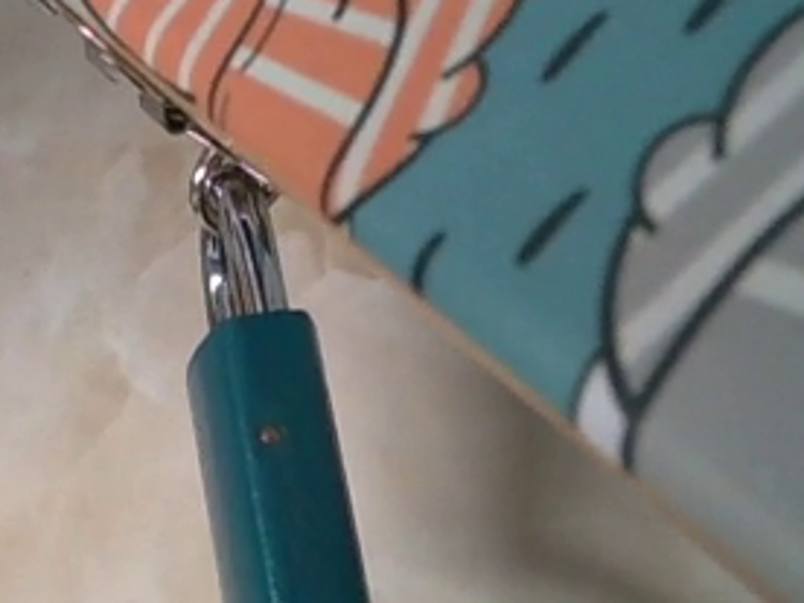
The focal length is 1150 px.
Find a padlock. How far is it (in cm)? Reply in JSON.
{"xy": [284, 482], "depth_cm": 8.6}
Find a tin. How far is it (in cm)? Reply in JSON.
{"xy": [709, 80], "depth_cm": 4.0}
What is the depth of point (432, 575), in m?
0.123
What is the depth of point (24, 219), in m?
0.191
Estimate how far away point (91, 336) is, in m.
0.169
